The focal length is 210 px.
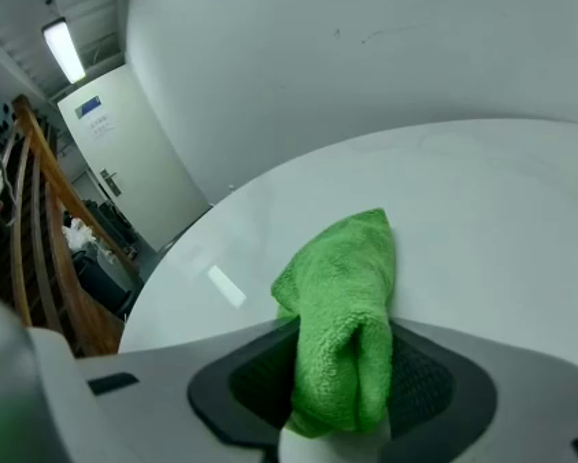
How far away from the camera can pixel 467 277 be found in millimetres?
101

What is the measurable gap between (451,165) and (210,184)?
6.864 feet

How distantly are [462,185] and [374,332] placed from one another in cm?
18.2

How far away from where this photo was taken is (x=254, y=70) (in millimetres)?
598

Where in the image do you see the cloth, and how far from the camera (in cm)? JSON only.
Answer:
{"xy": [343, 310], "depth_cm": 8.0}

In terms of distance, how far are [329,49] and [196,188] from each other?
2555 millimetres

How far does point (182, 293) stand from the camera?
0.242 m

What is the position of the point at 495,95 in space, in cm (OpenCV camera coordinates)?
(33.5, -23.3, 19.1)

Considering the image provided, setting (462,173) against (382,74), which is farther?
(382,74)

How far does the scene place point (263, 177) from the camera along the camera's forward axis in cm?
41.2

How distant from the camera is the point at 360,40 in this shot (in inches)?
12.07

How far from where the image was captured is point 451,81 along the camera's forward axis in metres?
0.237

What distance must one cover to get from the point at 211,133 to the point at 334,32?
1.036 metres

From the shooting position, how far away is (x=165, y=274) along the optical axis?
30.0 cm

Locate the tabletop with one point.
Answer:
(545, 255)

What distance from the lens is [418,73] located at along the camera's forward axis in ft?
0.896

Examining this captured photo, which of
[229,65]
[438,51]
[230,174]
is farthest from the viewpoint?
[230,174]

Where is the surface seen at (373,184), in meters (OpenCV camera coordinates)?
(0.100, -0.057, 0.228)

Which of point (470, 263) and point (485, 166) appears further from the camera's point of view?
point (485, 166)
